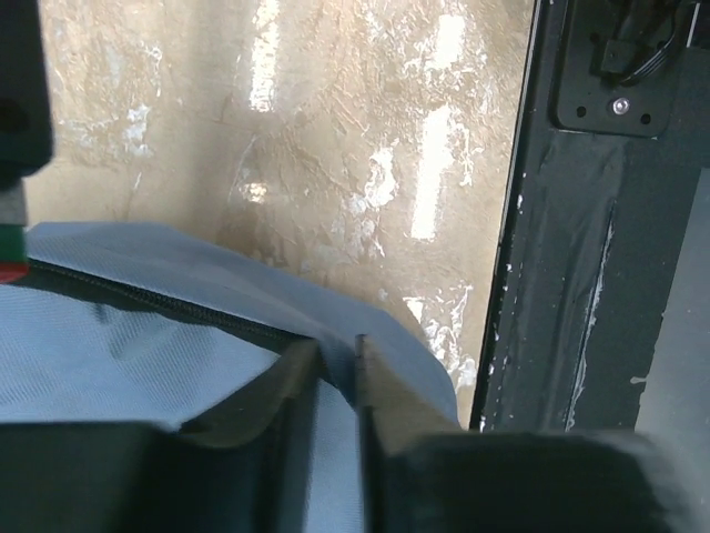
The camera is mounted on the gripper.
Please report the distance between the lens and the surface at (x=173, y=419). Around 20.5 cm.
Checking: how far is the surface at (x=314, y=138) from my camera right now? 25.9 cm, roughly.
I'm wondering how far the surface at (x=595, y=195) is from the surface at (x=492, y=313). approx 9.8 cm
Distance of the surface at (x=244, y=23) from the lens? It's 24.3 cm away.
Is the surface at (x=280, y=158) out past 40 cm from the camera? no
